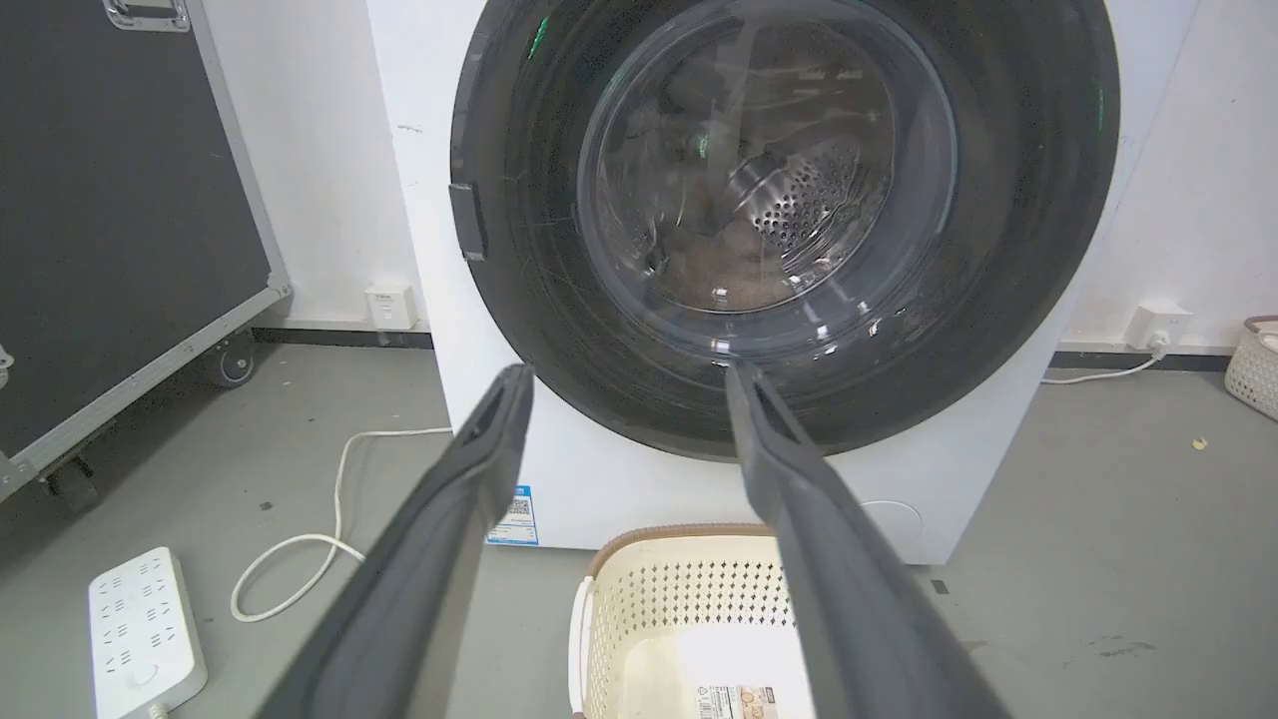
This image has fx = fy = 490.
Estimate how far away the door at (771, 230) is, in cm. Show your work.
Physical size: about 48.7 cm
Opposite edges: (458, 230), (1093, 230)
Size in pixels = 1093 - 458 = 635 px
Depth = focal length * physical size / size in pixels = 490 * 48.7 / 635 = 37.6 cm
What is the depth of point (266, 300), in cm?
104.7
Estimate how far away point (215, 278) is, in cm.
91.3
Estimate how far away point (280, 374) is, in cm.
108.6
